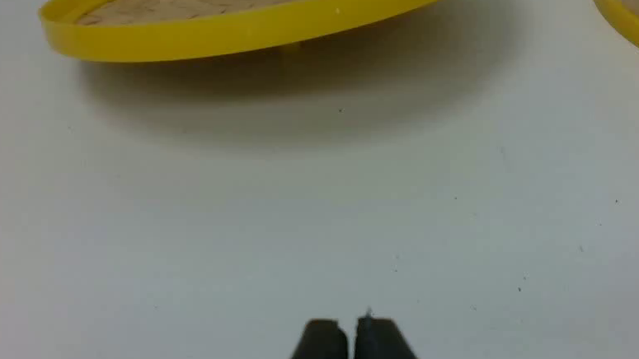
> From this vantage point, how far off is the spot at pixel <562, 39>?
444 mm.
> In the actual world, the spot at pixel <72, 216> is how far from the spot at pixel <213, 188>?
65 mm.
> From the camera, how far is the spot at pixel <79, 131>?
401 mm.
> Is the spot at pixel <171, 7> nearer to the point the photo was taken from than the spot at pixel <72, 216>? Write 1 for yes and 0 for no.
0
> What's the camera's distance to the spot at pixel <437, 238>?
320 mm.
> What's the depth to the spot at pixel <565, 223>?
323 mm.
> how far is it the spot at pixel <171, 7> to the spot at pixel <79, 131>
107 mm.
